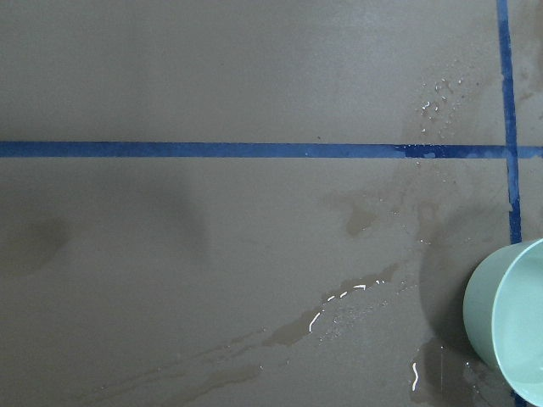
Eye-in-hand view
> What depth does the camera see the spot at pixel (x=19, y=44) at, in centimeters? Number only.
24.2
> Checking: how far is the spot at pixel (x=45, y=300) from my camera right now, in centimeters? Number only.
24.1
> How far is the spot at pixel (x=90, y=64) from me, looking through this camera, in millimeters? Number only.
250
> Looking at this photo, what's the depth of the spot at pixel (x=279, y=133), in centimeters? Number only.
27.3
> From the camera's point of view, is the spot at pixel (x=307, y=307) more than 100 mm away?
yep
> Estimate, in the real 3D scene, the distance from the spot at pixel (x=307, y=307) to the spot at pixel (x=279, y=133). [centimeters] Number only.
12.2
